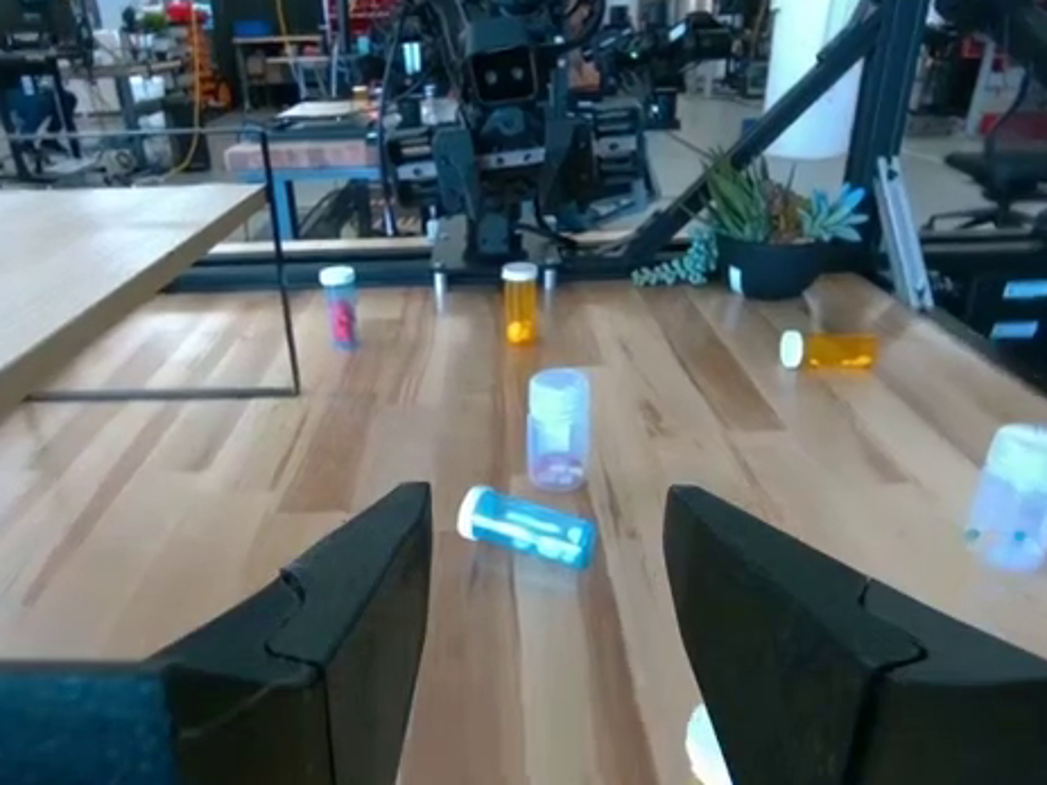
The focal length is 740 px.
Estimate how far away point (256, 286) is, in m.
0.739
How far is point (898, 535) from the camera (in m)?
0.364
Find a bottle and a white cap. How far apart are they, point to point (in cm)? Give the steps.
Bottle: at (815, 351), depth ≈ 53.8 cm
White cap: at (338, 274), depth ≈ 57.6 cm
Gap across the image ≈ 36.5 cm
Depth gap = 57.6 − 53.8 = 3.8 cm
Distance = √(gap across the image² + depth gap²) = √(36.5² + 3.8²) = 36.7 cm
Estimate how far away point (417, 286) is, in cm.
73.6
